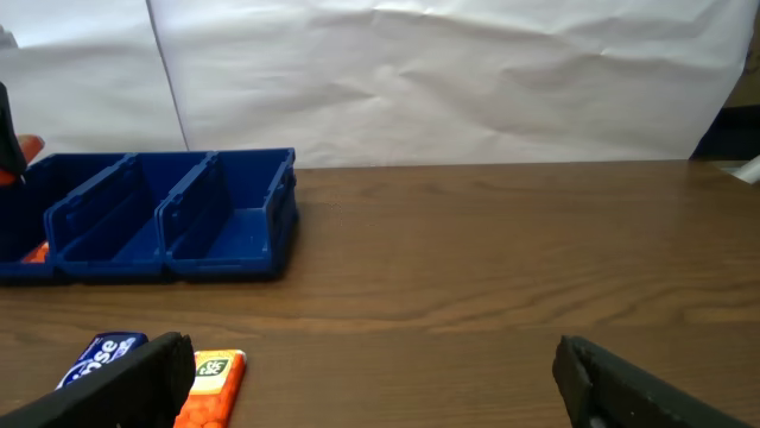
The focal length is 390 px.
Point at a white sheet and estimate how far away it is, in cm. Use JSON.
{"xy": [378, 82], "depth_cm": 54.2}
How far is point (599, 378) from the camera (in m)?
0.081
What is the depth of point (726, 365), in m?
0.290
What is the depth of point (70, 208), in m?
0.360
